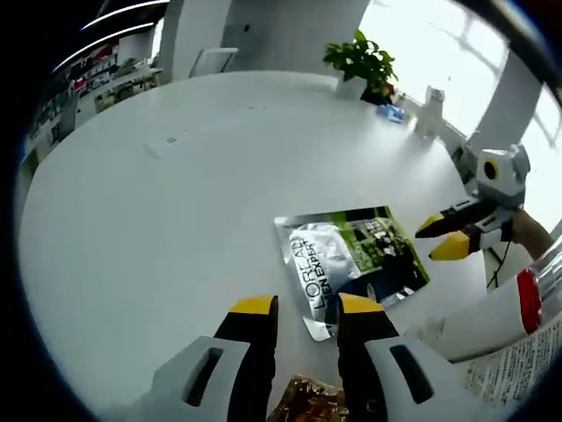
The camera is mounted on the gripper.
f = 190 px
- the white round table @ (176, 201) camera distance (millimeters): 165
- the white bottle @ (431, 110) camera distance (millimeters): 572
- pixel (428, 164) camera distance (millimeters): 444
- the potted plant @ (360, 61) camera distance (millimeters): 572
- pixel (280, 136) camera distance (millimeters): 294
